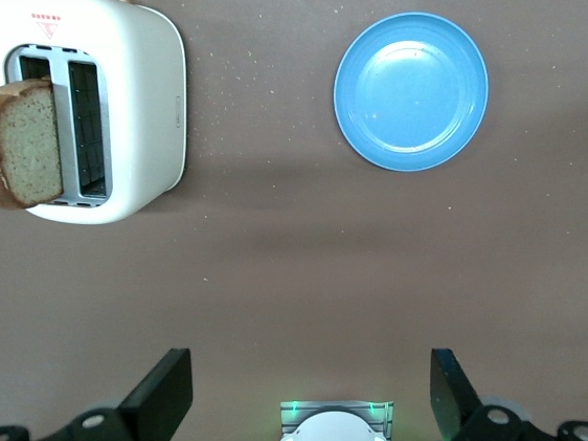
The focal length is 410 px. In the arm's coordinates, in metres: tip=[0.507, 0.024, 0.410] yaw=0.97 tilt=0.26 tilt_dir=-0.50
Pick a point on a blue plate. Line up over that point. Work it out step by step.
Blue plate: pixel (412, 79)
Going straight down, the gripper lands at: (322, 147)
Error right in the picture: about 0.121 m
Error up in the picture: about 0.088 m
Picture right, in the arm's axes = (cos(yaw), sin(yaw)) = (cos(0.97), sin(0.97)) = (0.565, 0.825)
Picture up, in the arm's axes = (-sin(yaw), cos(yaw)) = (-0.825, 0.565)
Move = error right * picture right + error up * picture up = 0.121 * (0.565, 0.825) + 0.088 * (-0.825, 0.565) = (-0.004, 0.150) m
New position = tip + move = (0.507, 0.024) + (-0.004, 0.150) = (0.503, 0.174) m
Distance to move = sqrt((-0.004)^2 + 0.150^2) = 0.150 m
Lined up before moving (within 0.02 m)? 0.150 >= 0.02, so no
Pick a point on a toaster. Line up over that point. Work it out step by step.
Toaster: pixel (112, 57)
Going straight down, the gripper lands at: (322, 147)
Error right in the picture: about -0.184 m
Error up in the picture: about 0.120 m
Picture right, in the arm's axes = (cos(yaw), sin(yaw)) = (cos(0.97), sin(0.97)) = (0.565, 0.825)
Picture up, in the arm's axes = (-sin(yaw), cos(yaw)) = (-0.825, 0.565)
Move = error right * picture right + error up * picture up = -0.184 * (0.565, 0.825) + 0.120 * (-0.825, 0.565) = (-0.203, -0.084) m
New position = tip + move = (0.507, 0.024) + (-0.203, -0.084) = (0.304, -0.060) m
Distance to move = sqrt((-0.203)^2 + (-0.084)^2) = 0.220 m
Lined up before moving (within 0.02 m)? 0.220 >= 0.02, so no
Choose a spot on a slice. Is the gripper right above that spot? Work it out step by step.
Slice: pixel (31, 182)
Going straight down, the gripper lands at: (322, 147)
Error right in the picture: about -0.253 m
Error up in the picture: about 0.017 m (as if seen from straight overhead; perspective puts the point's pixel below the landing spot)
Picture right, in the arm's axes = (cos(yaw), sin(yaw)) = (cos(0.97), sin(0.97)) = (0.565, 0.825)
Picture up, in the arm's axes = (-sin(yaw), cos(yaw)) = (-0.825, 0.565)
Move = error right * picture right + error up * picture up = -0.253 * (0.565, 0.825) + 0.017 * (-0.825, 0.565) = (-0.157, -0.199) m
New position = tip + move = (0.507, 0.024) + (-0.157, -0.199) = (0.350, -0.175) m
Distance to move = sqrt((-0.157)^2 + (-0.199)^2) = 0.253 m
Lined up (within 0.02 m)? 0.253 >= 0.02, so no
